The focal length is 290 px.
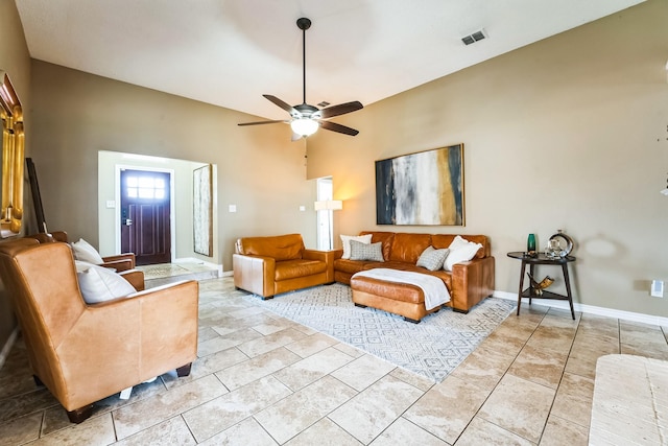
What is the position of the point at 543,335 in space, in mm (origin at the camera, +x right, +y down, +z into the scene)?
(1868, 1006, 2559)

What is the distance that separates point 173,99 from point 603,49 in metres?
5.71

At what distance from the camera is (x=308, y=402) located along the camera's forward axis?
65.8 inches

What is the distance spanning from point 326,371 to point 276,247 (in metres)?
2.70

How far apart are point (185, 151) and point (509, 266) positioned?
5.16 meters

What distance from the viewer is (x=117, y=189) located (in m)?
5.49

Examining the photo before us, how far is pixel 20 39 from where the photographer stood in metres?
2.90

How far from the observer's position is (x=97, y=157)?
4066mm

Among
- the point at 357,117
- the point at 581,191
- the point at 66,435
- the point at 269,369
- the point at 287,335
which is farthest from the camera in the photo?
the point at 357,117

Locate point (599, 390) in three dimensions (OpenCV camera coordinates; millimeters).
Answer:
(1570, 987, 1694)

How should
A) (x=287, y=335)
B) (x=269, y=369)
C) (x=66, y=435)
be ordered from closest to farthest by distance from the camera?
(x=66, y=435), (x=269, y=369), (x=287, y=335)

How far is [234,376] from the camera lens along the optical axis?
6.40ft

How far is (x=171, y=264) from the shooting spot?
605 cm

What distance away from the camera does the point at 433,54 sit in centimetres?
359

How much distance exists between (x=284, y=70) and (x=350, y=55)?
37.2 inches

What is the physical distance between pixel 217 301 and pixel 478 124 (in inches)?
164

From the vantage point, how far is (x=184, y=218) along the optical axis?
253 inches

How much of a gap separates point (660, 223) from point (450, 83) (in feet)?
9.27

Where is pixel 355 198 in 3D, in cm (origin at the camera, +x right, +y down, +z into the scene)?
(41, -46, 548)

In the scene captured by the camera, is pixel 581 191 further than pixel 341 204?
No

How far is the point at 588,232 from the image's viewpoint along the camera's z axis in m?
3.10

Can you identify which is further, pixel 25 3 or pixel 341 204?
pixel 341 204

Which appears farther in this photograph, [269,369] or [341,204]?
[341,204]
